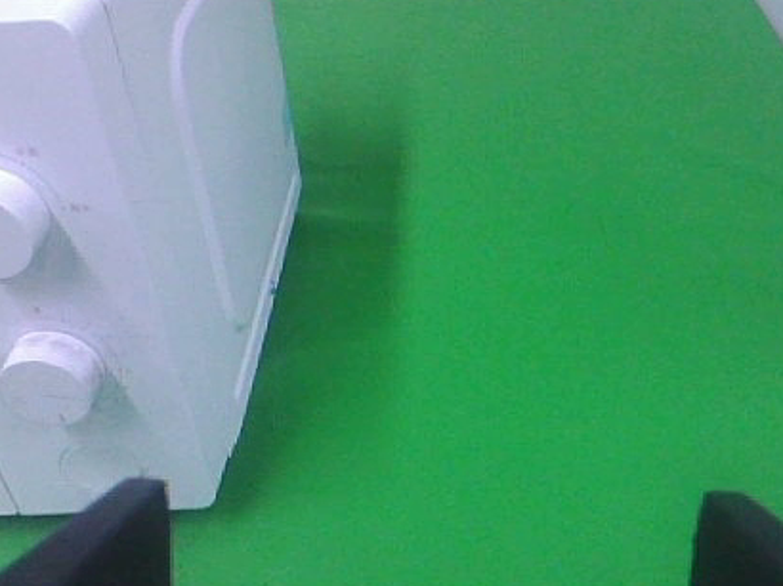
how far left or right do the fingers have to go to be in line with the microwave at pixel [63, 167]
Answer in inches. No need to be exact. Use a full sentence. The side offset from the fingertips to the microwave works out to 5 in left.
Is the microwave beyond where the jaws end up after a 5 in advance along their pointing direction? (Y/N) Y
